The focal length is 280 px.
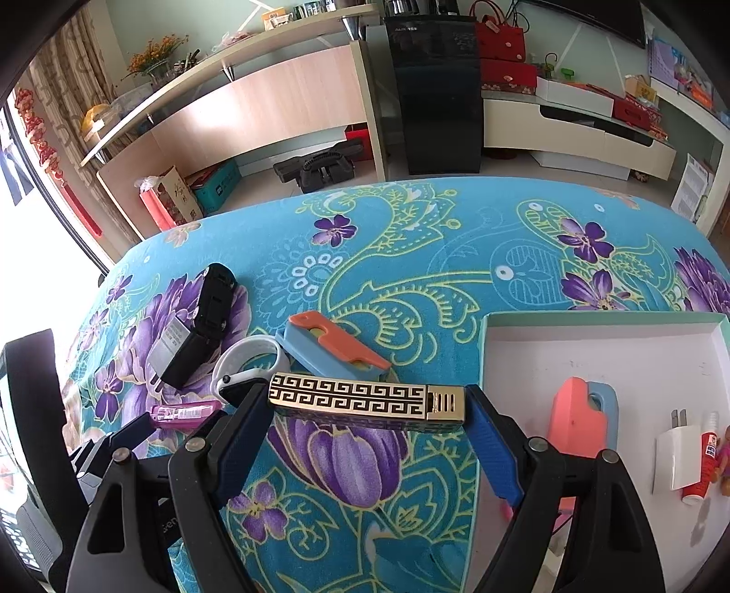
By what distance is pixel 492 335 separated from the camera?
16.5 centimetres

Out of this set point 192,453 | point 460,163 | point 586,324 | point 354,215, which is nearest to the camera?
point 192,453

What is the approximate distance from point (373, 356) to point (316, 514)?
4.17 inches

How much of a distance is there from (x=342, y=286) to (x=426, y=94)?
101.4 centimetres

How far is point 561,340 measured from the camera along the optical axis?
0.517 feet

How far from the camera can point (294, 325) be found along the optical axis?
6.91 inches

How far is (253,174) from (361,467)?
172.5 centimetres

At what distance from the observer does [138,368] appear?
0.714ft

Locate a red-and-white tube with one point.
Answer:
(703,470)

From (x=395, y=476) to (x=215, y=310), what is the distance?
7.62 inches

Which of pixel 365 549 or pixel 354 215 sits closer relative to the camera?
pixel 365 549

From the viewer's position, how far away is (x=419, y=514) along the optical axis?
124mm

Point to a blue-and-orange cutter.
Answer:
(329, 346)

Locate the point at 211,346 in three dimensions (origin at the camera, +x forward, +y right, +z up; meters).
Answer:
(0.216, -0.131, -0.028)

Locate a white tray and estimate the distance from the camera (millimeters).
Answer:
(570, 346), 154 millimeters

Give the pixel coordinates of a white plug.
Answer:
(680,456)

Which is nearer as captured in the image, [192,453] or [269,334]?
[192,453]

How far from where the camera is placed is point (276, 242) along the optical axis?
0.881 ft

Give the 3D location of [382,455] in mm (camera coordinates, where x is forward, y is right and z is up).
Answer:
(150, 11, -84)

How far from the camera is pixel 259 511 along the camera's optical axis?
13.5 centimetres

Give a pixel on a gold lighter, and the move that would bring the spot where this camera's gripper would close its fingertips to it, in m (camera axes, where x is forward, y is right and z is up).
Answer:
(365, 402), offset (-0.026, -0.001, 0.003)

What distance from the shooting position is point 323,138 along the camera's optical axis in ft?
4.173
